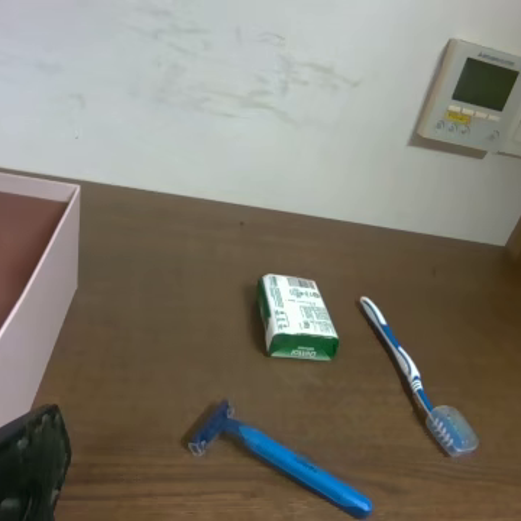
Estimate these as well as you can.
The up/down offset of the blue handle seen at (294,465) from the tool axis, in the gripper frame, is 16.0 cm down.
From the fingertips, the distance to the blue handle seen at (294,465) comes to 20.9 cm.
